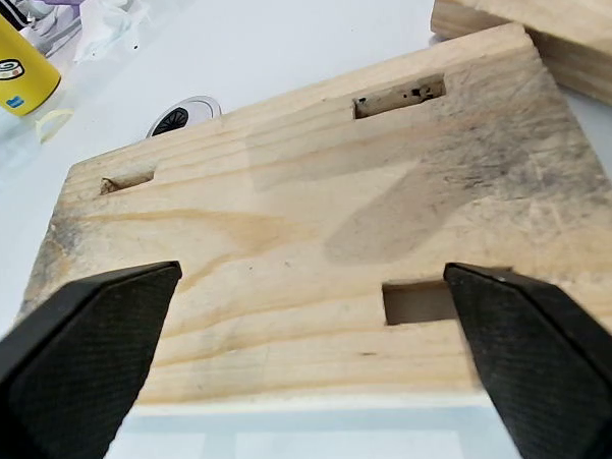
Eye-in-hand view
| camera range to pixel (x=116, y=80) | 29.7 cm |
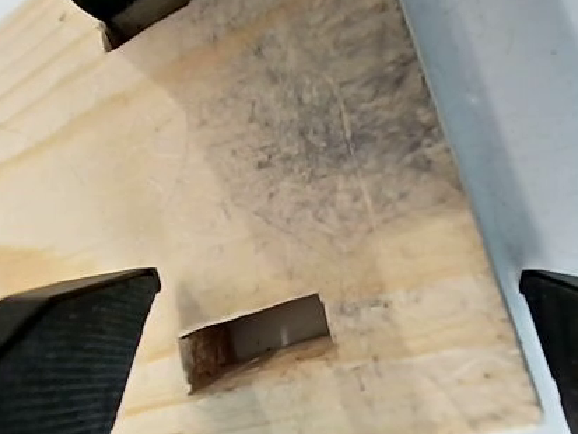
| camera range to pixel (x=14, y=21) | 14.3 cm |
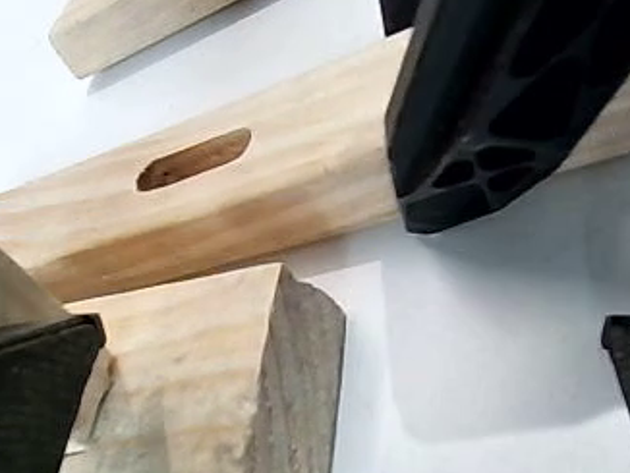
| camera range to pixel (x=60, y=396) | 8.1 cm |
